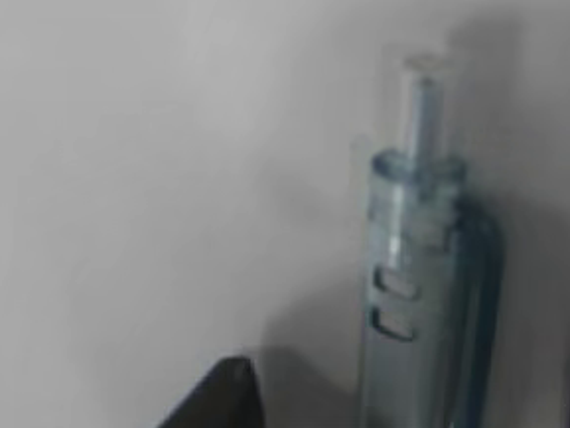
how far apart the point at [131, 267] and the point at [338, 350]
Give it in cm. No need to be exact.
roughly 3 cm

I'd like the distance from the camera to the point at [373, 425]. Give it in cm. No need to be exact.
roughly 11 cm

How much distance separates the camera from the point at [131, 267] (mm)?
roughly 124 mm

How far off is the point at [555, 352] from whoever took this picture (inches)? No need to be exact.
roughly 5 in

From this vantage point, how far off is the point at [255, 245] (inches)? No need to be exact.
roughly 5 in

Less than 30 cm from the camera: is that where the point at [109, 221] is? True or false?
true

